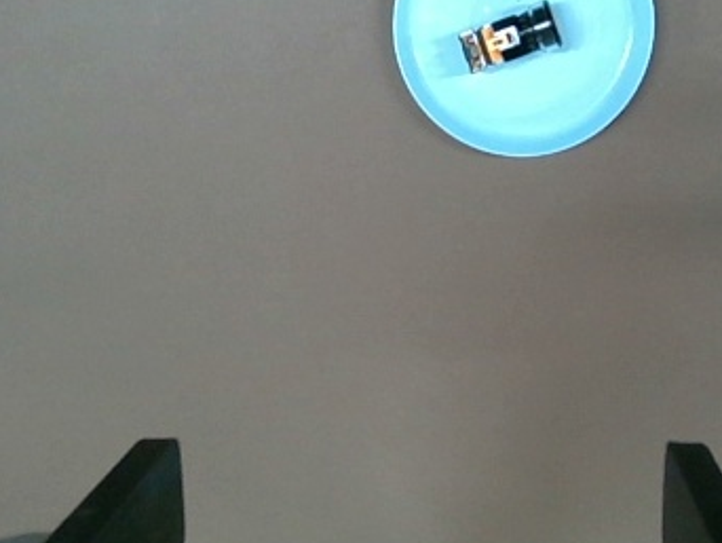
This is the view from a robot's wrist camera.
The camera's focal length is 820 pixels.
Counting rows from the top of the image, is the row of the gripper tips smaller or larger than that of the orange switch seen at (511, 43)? Larger
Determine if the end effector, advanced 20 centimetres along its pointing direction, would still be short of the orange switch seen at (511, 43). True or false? True
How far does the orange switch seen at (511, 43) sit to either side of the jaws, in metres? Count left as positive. -0.035
